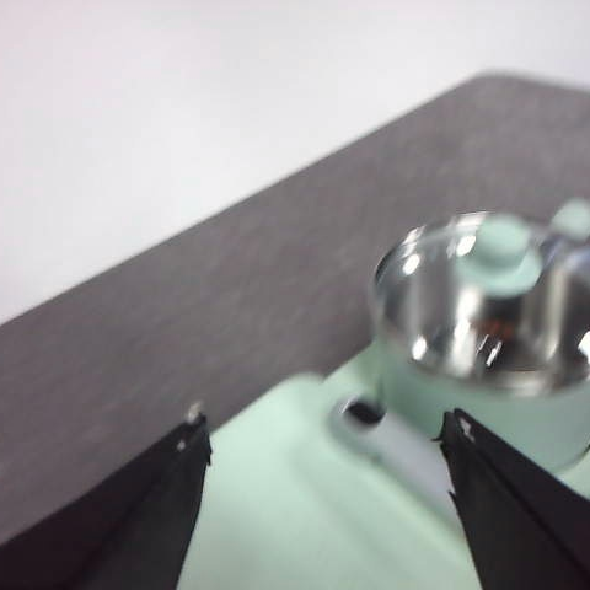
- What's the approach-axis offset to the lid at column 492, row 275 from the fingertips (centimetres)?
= 21.4
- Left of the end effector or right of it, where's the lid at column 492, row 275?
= right
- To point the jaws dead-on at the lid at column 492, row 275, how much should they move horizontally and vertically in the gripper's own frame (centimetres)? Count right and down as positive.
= (9.8, 3.5)
